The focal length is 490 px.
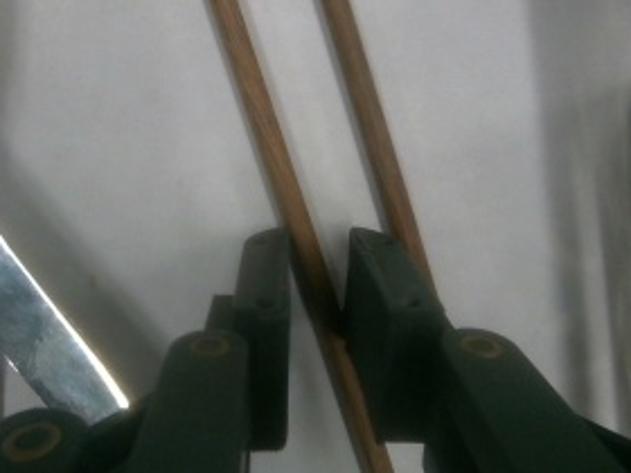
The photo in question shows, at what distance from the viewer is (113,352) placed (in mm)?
106

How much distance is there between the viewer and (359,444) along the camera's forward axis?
0.120 metres

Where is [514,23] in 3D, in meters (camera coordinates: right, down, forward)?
(0.044, -0.047, 0.111)

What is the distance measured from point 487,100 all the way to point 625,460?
0.253ft

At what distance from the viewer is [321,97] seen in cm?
10.6

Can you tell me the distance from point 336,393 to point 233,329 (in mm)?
55

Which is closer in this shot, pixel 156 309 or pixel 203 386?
pixel 203 386

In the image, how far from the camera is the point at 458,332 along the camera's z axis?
71 mm

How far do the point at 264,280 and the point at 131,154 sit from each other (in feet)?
0.149

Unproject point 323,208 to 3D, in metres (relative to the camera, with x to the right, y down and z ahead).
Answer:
(0.001, -0.006, 0.109)

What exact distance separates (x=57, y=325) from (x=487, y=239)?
3.74 inches

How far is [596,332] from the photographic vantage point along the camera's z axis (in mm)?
127

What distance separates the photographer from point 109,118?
0.098 m

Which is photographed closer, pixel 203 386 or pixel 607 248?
pixel 203 386

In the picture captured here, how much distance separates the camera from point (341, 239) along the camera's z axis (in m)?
0.112

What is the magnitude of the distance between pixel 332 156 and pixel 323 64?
0.064 ft

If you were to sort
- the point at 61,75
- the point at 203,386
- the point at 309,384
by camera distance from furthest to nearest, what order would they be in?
the point at 309,384
the point at 61,75
the point at 203,386

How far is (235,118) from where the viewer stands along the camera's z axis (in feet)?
0.337

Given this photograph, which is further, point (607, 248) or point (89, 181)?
point (607, 248)

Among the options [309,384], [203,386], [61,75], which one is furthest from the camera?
[309,384]

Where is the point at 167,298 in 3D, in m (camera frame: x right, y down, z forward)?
(-0.033, 0.014, 0.106)

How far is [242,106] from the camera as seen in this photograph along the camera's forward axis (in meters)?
0.103

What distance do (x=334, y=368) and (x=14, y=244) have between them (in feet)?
0.248
